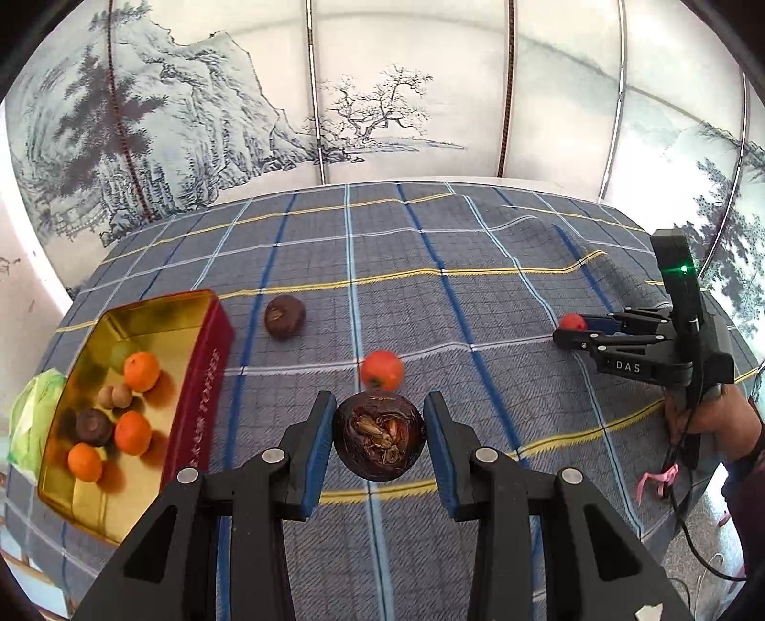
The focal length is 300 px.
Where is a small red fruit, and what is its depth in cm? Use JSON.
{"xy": [381, 367], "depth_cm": 20.8}
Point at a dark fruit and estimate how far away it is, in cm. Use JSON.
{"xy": [378, 430], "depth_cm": 10.2}
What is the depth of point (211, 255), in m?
0.38
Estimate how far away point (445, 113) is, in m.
0.58
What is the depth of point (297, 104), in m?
0.52
